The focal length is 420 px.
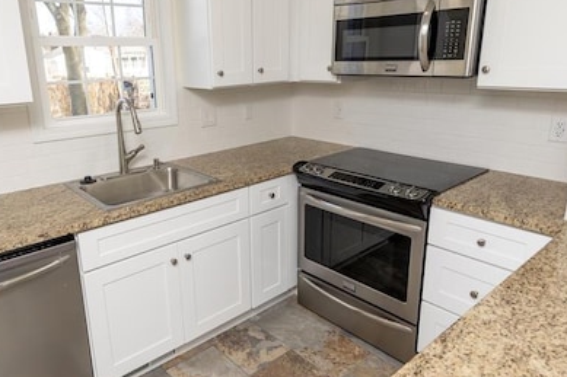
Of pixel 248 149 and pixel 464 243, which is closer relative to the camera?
pixel 464 243

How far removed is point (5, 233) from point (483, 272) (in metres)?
1.94

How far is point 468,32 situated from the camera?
6.43 ft

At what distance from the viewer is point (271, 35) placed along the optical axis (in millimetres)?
2604

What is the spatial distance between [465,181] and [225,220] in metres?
1.20

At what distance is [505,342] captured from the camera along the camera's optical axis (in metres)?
0.94

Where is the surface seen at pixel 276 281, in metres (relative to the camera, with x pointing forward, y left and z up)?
(2.62, 0.06, -0.56)

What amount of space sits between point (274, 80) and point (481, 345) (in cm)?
208

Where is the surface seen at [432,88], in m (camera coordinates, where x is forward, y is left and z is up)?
(2.55, -0.84, 0.59)

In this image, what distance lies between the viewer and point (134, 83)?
2425 millimetres

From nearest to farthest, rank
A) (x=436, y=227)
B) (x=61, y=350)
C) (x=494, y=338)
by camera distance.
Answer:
(x=494, y=338), (x=61, y=350), (x=436, y=227)

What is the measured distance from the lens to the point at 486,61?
6.58ft

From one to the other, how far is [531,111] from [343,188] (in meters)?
0.98

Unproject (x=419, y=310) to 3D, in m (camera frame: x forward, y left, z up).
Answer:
(2.16, -0.64, -0.58)

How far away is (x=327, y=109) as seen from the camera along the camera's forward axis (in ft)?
10.1

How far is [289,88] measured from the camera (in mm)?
3225

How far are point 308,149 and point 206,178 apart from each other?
35.7 inches

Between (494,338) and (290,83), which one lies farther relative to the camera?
(290,83)

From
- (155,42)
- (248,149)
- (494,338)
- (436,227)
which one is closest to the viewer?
(494,338)

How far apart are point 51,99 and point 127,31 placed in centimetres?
59

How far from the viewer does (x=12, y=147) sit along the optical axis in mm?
1937

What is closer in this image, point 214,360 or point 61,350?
point 61,350

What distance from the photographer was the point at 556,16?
180 cm
